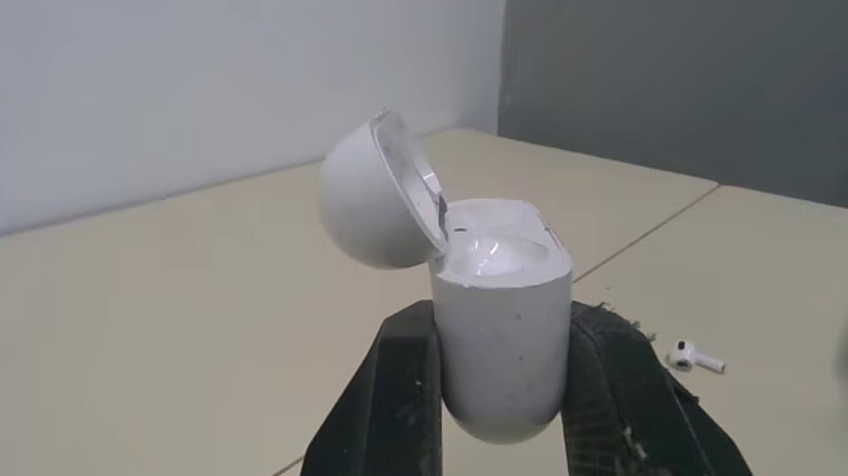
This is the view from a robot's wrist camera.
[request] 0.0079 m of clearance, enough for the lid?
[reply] No
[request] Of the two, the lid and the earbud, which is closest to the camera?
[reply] The lid
